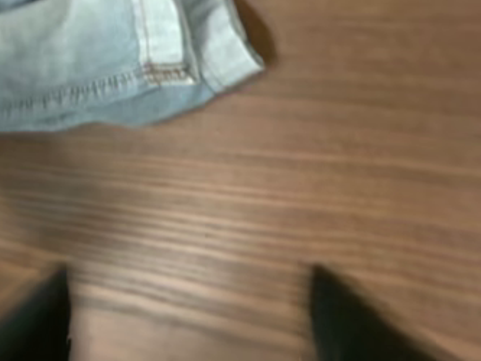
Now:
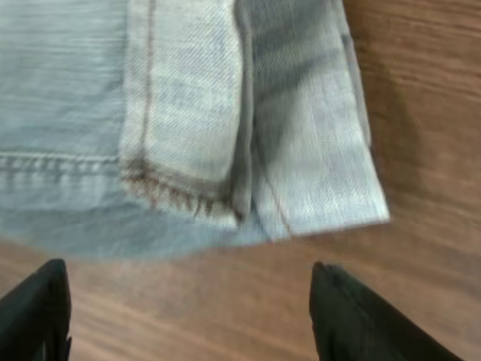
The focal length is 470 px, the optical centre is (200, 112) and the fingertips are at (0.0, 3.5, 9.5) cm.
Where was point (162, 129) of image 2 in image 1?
[155, 47]
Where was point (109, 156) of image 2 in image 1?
[136, 67]
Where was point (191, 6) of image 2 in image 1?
out of view
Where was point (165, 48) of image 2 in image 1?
[149, 13]
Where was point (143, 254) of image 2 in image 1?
[160, 116]
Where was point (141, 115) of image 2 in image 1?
[145, 44]
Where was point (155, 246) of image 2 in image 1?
[167, 113]
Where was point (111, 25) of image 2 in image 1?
[127, 10]
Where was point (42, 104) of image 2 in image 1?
[104, 55]
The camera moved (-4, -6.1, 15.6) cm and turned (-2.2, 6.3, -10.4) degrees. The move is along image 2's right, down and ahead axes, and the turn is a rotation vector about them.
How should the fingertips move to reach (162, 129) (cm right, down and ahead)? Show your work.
In image 1: (155, 47)
Lens distortion: small
With the camera's turn undone = (155, 47) rotated by (2.2, -6.3, 10.4) degrees = (116, 15)
Shift in y = 15 - 129 = -114 px
Pixels from centre = 15 - 112 = -97 px
Depth = (focal length · move down - pixels from centre · move ahead) / shift = (470 · (-6.1) - (-97) · 15.6) / (-114) = (-2867 - (-1513.2)) / (-114) = -1353.8 / (-114) = 11.9 cm
Right of the camera = (x - centre x) · depth / focal length = (162 - 200) · 11.9 / 470 = -1.0 cm
Down from the camera = (y - centre y) · depth / focal length = (129 - 112) · 11.9 / 470 = 0.4 cm
Offset = (right, down, depth) - fingertips = (-1.0, 0.4, 11.9) - (0.0, 3.5, 9.5) = (-1.0, -3.1, 2.4) cm
Between the fingers? no
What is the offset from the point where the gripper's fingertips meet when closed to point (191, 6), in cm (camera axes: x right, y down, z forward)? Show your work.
In image 1: out of view, so can't triangulate
Depth by eye ≈ 12.2 cm
Right of the camera = (x - centre x) · depth / focal length = (191 - 200) · 12.2 / 470 = -0.2 cm
Down from the camera = (y - centre y) · depth / focal length = (6 - 112) · 12.2 / 470 = -2.8 cm
Offset = (right, down, depth) - fingertips = (-0.2, -2.8, 12.2) - (0.0, 3.5, 9.5) = (-0.2, -6.3, 2.7) cm
Between the fingers? no
